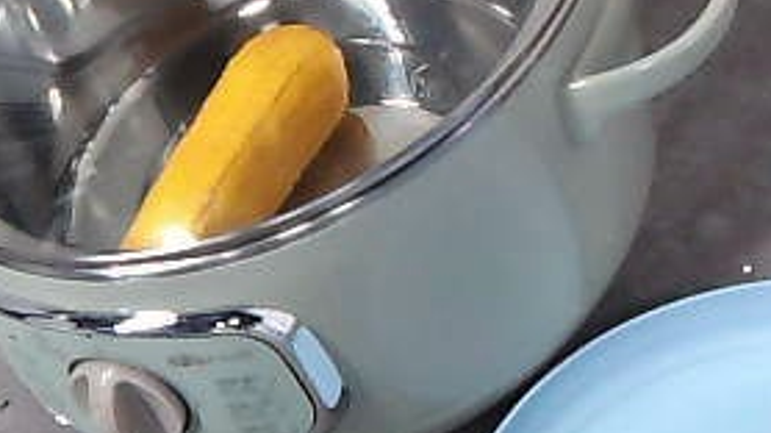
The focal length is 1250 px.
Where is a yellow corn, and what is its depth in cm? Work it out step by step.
Position in the image: (273, 109)
Endpoints: (194, 122), (293, 184)
Span in the image = √((293 − 194)² + (184 − 122)²) = 117 px
Real span ≈ 4.0 cm
Distance from the camera = focal length × real span / span in the image = 1250 × 4.0 / 117 = 42.7 cm
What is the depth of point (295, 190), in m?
0.454
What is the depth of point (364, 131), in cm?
48.2
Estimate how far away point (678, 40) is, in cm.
33.1
